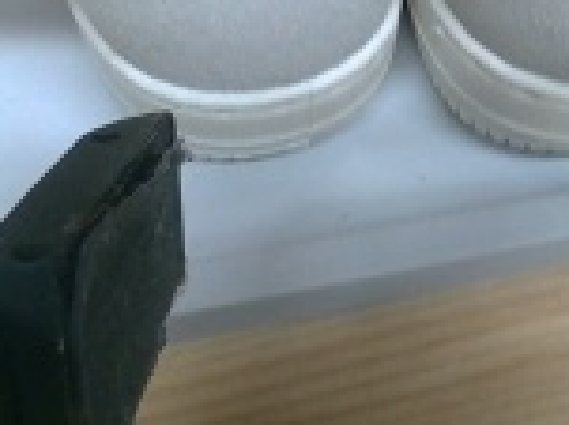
Please compute the straight-line distance between the point at (141, 65) and the point at (212, 423). Give it in centimeters. Digits only.
=> 6
I'm wondering how far the point at (160, 253) is from the point at (386, 415). Give it in centimeters. Digits only.
=> 7
Please verify whether the lens is less than 8.6 cm from the point at (212, 423).
=> No.
What is the depth value of the point at (307, 366) (centimeters)? Digits only.
=> 15
What's the depth to the point at (484, 193) (centimeters)? Digits only.
=> 15
